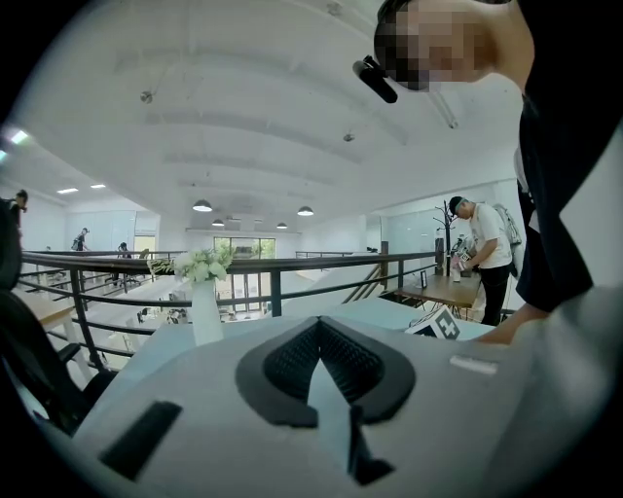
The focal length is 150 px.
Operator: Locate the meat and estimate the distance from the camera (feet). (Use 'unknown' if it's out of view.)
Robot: unknown
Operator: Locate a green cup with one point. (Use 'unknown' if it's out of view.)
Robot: unknown
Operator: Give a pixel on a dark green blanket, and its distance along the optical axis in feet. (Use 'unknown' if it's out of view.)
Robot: unknown
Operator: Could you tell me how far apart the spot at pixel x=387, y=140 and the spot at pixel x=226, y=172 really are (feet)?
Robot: 14.4 ft
